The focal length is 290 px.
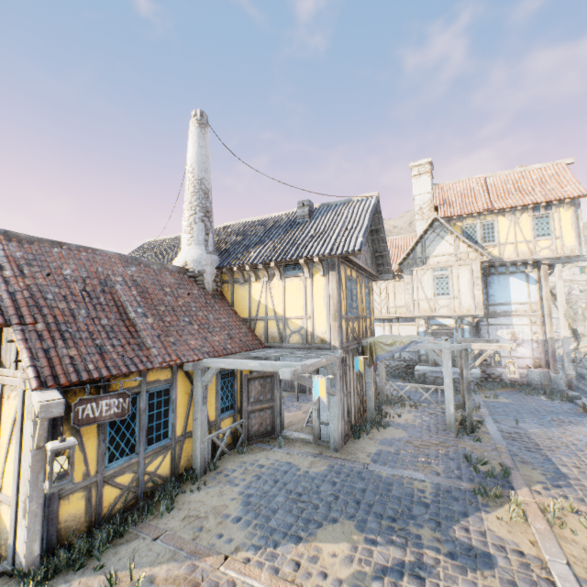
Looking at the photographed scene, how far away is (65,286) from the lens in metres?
6.16

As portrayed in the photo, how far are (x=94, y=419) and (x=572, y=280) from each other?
59.6 meters

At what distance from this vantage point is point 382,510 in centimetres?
598

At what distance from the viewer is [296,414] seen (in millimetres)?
12227

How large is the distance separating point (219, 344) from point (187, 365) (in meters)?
1.27

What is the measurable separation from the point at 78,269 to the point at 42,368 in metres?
2.89

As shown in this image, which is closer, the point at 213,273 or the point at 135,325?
the point at 135,325

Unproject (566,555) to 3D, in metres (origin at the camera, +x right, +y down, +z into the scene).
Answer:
(4.44, 4.26, 4.78)

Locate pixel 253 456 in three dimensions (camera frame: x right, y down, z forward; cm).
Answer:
(-115, 470, 848)

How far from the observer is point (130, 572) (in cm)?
445

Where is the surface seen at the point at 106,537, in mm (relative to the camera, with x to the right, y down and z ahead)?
(-3291, 4310, 5176)

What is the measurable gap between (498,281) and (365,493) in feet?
51.1

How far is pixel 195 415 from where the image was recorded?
7.56 metres

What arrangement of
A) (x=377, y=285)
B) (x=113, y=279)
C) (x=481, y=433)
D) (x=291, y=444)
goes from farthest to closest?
(x=377, y=285) > (x=481, y=433) > (x=291, y=444) > (x=113, y=279)

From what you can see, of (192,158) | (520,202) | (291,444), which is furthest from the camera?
(520,202)

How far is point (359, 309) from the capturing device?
1176 cm

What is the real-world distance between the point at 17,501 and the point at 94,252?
17.5 ft

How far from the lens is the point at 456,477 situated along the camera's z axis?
282 inches

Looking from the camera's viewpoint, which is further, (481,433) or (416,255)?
(416,255)

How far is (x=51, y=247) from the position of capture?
22.2ft

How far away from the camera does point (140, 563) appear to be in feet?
15.6

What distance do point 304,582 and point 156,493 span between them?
3671 mm
